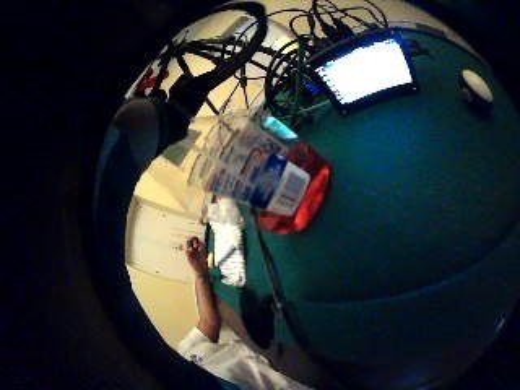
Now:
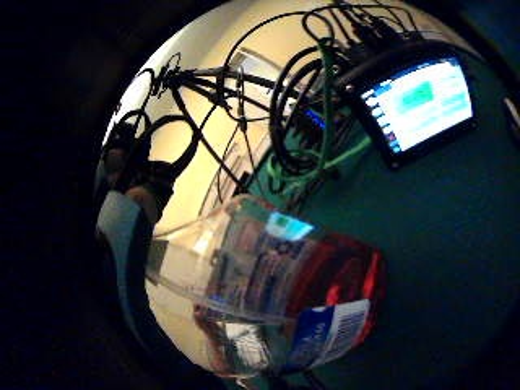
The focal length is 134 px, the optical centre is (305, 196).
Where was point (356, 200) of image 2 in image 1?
[318, 135]
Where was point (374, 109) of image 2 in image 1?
[323, 77]
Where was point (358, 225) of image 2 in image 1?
[316, 149]
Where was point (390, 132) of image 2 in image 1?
[336, 90]
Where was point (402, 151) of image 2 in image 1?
[347, 103]
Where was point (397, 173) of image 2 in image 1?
[346, 118]
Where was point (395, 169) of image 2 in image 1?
[345, 115]
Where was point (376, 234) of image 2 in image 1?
[325, 153]
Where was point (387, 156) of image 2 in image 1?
[337, 106]
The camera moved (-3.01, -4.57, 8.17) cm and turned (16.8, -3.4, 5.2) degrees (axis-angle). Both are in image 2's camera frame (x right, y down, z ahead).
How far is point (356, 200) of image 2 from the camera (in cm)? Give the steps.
Same point in image 1: (318, 135)
Lens distortion: small
With the camera's turn undone = (318, 135) rotated by (-16.8, 3.4, -5.2) degrees = (321, 177)
Disparity in x = 321 − 356 = -35 px
Pixels from centre = 321 − 305 = 16 px
Depth = (focal length × move right − pixels from centre × move ahead) ÷ disparity = (134 × (-3.01) − 16 × 8.17) ÷ (-35) = (-403.34 − 130.72) ÷ (-35) = -534.06 ÷ (-35) = 15.3 cm
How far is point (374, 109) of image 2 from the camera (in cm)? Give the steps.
Same point in image 1: (323, 77)
Lens distortion: too large to triangulate
Estimated depth ≈ 7.4 cm
